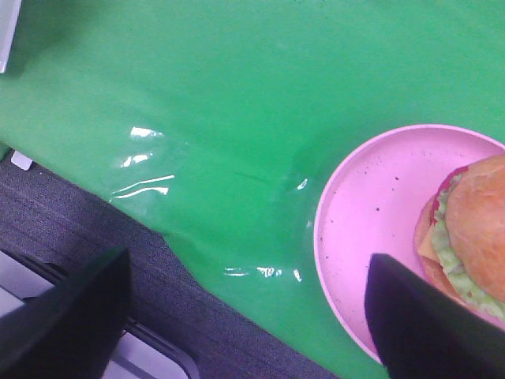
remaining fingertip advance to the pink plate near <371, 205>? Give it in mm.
About 216 millimetres.

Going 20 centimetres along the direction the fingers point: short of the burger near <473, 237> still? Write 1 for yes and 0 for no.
0

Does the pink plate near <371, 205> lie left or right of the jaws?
Hmm, right.

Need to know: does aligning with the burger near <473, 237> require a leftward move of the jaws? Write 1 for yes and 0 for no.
0

